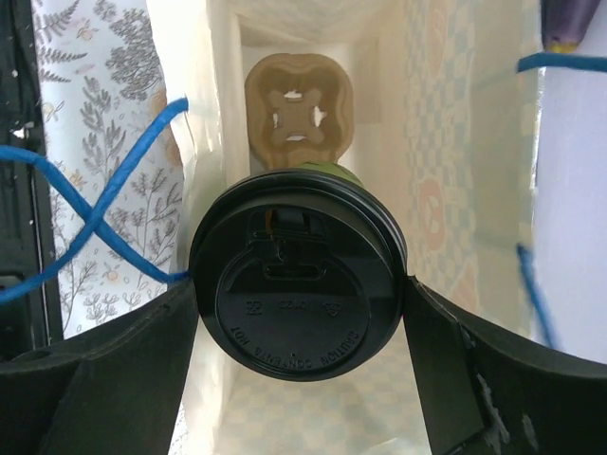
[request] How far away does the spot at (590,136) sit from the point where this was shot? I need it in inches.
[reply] That's 23.0 inches.
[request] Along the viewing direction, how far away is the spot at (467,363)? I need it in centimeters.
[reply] It's roughly 8.1 centimeters from the lens.
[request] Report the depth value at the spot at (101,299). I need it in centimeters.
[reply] About 36.4 centimeters from the camera.
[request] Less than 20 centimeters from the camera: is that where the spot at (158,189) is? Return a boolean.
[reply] False
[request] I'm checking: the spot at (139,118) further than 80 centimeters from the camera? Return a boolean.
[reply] False
